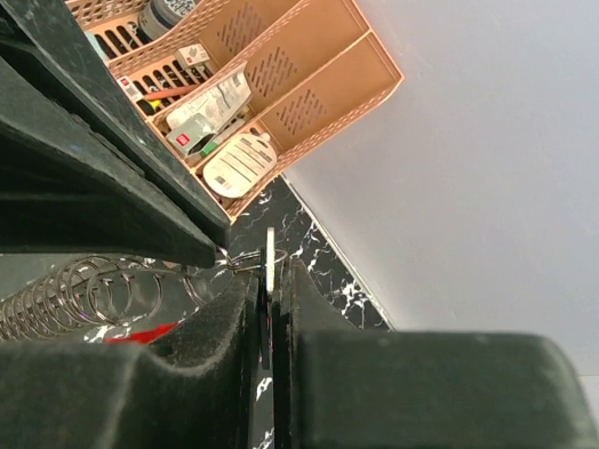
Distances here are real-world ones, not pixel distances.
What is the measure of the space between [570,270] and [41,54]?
75.5 cm

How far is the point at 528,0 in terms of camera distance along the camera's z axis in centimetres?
54.2

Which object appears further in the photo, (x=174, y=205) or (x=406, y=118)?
(x=406, y=118)

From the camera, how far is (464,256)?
0.757 meters

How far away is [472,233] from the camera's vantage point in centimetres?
72.9

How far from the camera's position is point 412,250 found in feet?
2.622

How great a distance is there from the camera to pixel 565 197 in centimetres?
63.4

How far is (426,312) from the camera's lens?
0.852 m

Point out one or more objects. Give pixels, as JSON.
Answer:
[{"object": "thin strip", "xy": [270, 243]}]

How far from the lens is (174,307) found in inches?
22.81

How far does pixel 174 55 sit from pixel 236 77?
0.103 m

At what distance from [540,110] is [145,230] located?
2.011 ft

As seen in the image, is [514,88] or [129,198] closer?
[129,198]

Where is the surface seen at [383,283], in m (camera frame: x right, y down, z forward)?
(0.160, 0.113, 0.864)

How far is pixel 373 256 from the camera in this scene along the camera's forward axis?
843 millimetres

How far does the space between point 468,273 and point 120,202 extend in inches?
28.96

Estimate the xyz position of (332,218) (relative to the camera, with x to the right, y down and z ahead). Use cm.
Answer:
(6.1, -1.1, 84.6)

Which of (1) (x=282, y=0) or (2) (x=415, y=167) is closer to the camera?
(1) (x=282, y=0)
